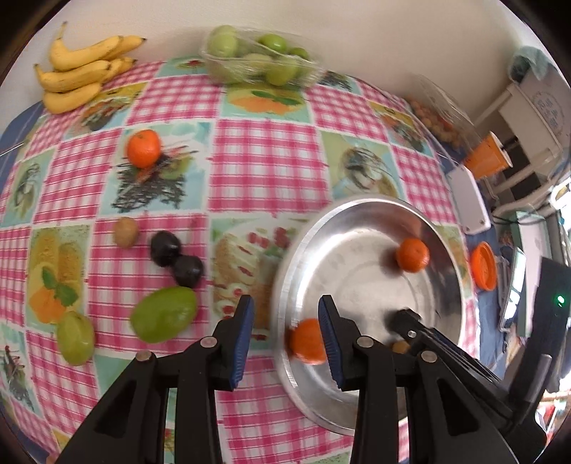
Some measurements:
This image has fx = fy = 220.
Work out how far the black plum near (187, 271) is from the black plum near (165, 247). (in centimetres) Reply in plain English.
Approximately 2.5 cm.

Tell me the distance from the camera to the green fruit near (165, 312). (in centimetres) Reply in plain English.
Its depth is about 13.0 cm.

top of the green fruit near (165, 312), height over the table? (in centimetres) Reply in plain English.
It reaches 3.1 cm.

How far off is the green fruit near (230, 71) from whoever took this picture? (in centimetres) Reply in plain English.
It's roughly 21.5 cm from the lens.

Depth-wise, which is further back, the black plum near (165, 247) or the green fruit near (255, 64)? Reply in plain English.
The green fruit is further away.

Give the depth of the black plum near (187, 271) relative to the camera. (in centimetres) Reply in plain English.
15.4 cm.

